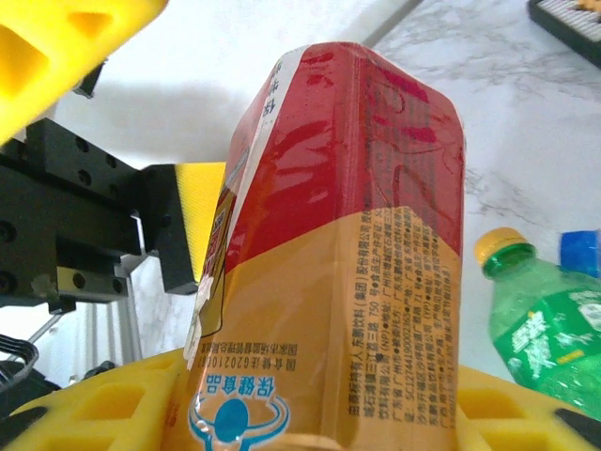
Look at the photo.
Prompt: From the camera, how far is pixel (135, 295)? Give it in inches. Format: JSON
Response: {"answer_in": 20.2}

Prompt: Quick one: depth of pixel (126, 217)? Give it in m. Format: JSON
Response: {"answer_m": 0.161}

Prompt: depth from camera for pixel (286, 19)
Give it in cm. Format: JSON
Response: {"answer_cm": 55.9}

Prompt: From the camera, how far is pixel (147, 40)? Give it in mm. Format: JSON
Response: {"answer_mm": 491}

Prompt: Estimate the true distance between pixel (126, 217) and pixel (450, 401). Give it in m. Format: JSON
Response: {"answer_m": 0.146}

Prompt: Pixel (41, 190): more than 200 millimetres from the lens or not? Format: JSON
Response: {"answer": false}

